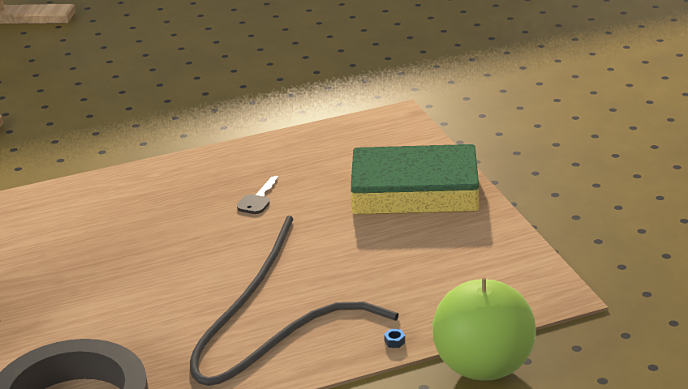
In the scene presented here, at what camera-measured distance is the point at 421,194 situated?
3.410 ft

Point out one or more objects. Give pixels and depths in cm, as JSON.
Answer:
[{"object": "key", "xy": [257, 199], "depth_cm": 107.6}, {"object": "sponge", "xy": [414, 179], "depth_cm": 104.4}]

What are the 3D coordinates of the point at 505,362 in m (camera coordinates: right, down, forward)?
(0.104, 0.108, 0.839)

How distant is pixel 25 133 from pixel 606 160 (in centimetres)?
53.0

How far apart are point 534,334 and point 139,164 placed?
438 mm

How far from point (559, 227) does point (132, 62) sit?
51.6 cm

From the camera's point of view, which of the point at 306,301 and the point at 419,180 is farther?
the point at 419,180

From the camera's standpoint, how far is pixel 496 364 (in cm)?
83.7

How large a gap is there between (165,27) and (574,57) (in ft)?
1.435

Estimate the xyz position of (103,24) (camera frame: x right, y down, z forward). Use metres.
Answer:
(-0.261, -0.185, 1.417)

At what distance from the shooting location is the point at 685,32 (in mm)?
1320

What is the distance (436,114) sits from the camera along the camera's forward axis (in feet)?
3.932

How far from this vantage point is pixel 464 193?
1.037 m

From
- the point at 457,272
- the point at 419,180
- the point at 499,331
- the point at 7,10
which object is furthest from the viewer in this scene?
the point at 7,10

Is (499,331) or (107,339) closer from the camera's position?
(499,331)

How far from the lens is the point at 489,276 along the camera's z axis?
97.0cm

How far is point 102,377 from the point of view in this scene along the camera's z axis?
889 millimetres

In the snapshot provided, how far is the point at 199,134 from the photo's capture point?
1192 millimetres
